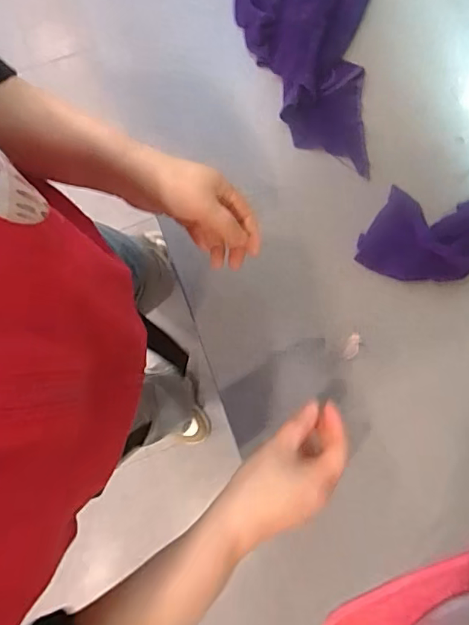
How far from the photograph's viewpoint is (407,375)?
1.742 feet

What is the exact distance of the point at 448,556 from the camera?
0.513 m

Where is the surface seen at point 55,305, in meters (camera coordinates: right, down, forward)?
(-0.085, -0.006, 0.244)

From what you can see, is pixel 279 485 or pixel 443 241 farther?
pixel 443 241

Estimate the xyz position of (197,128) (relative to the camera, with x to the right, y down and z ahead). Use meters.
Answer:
(-0.043, -0.214, 0.533)

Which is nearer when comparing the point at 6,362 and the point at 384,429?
the point at 6,362

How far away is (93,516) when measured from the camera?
3.906ft

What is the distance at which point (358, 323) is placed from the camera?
20.51 inches

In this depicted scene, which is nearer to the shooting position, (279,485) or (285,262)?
(279,485)

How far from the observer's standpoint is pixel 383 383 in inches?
20.68

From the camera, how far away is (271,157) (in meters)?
0.531

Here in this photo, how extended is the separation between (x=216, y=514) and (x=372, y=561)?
0.703 ft

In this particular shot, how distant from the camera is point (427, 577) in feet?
1.680

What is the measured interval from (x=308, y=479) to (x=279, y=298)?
0.195 meters

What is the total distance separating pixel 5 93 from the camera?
33.6 centimetres

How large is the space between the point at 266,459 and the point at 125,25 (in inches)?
80.75

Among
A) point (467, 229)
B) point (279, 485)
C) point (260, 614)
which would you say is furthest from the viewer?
point (260, 614)

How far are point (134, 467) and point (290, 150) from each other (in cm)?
95.0

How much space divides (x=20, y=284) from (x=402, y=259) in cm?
40.0

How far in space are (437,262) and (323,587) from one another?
13.39 inches

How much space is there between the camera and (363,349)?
522 mm

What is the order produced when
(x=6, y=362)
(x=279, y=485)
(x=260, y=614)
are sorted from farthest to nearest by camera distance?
(x=260, y=614) → (x=279, y=485) → (x=6, y=362)

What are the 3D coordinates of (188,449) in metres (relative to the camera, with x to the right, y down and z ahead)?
(-0.105, 0.312, 1.271)
